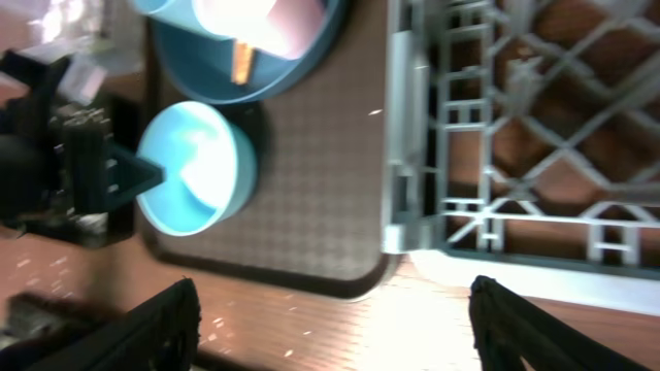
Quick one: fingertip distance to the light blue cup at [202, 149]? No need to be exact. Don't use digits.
Twenty-nine centimetres.
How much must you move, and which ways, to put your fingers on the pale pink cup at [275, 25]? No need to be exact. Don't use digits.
Left by four centimetres, up by eight centimetres and forward by eighteen centimetres.
